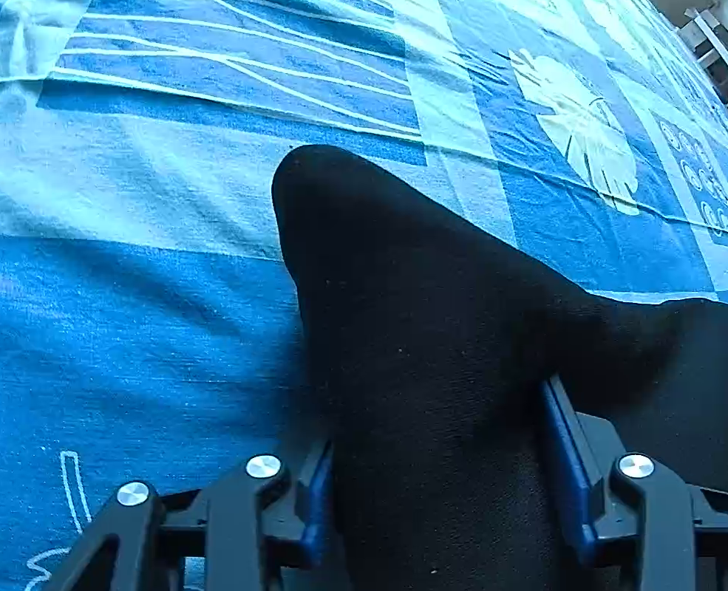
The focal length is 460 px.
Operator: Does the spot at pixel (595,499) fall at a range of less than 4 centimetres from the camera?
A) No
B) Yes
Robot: A)
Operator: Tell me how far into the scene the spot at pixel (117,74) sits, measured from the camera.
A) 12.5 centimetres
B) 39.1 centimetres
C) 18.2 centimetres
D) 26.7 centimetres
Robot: A)
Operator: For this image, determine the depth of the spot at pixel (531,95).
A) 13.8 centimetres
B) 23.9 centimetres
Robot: B)
